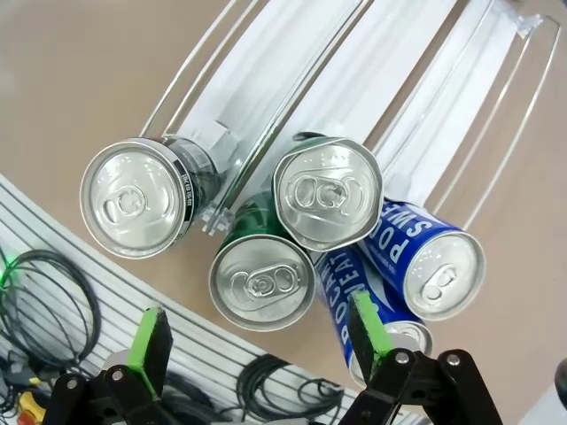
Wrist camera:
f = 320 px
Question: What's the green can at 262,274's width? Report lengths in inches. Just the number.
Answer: 1.9

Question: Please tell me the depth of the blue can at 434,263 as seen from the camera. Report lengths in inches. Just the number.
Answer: 6.0

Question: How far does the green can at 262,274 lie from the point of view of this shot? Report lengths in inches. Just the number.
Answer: 5.8

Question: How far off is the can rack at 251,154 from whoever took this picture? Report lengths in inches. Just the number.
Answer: 10.3

